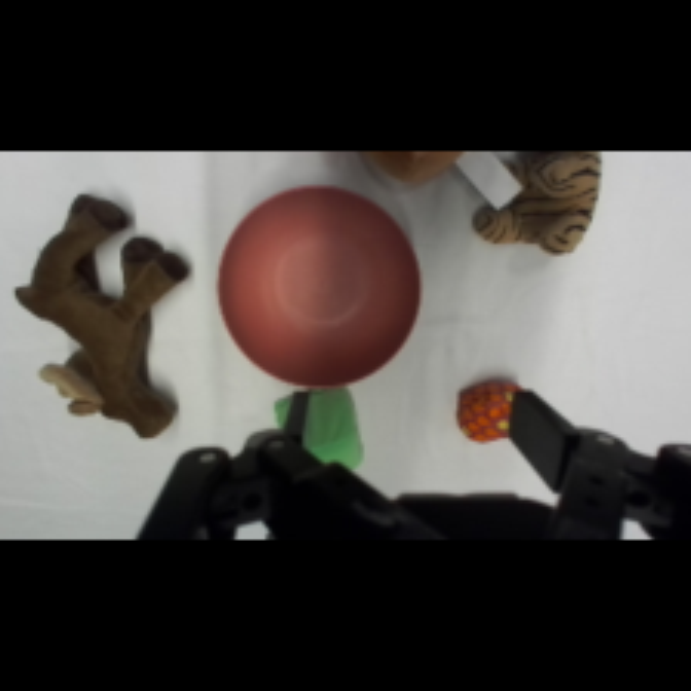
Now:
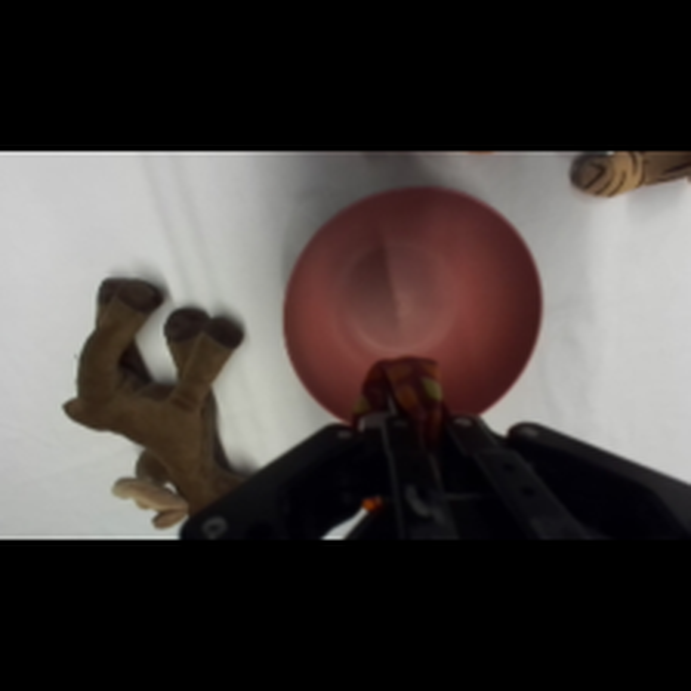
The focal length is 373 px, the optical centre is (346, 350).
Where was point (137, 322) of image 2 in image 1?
[100, 236]
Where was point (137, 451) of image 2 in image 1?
[70, 350]
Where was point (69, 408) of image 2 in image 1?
[20, 293]
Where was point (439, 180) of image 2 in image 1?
[374, 193]
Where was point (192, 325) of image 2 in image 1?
[147, 252]
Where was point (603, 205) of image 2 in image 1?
[491, 249]
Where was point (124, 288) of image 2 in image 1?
[96, 205]
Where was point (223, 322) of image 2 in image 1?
[173, 257]
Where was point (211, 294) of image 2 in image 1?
[169, 232]
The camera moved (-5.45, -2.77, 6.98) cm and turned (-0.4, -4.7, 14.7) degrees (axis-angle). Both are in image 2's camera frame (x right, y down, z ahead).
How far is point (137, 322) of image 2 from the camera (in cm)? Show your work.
Same point in image 1: (100, 236)
Lens distortion: small
Corrected for the turn = (100, 236) rotated by (0.4, 4.7, -14.7) degrees = (121, 298)
Shift in y = 298 − 322 = -24 px
Pixels from centre = 298 − 350 = -52 px
Depth = (focal length × move down − pixels from centre × move ahead) / shift = (373 × (-2.77) − (-52) × 6.98) / (-24) = (-1033.21 − (-362.96)) / (-24) = -670.25 / (-24) = 27.9 cm
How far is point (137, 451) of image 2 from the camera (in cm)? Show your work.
Same point in image 1: (70, 350)
Lens distortion: small
Corrected for the turn = (70, 350) rotated by (0.4, 4.7, -14.7) degrees = (123, 410)
Shift in y = 410 − 451 = -41 px
Pixels from centre = 410 − 350 = 60 px
Depth = (focal length × move down − pixels from centre × move ahead) / shift = (373 × (-2.77) − 60 × 6.98) / (-41) = (-1033.21 − 418.8) / (-41) = -1452.01 / (-41) = 35.4 cm
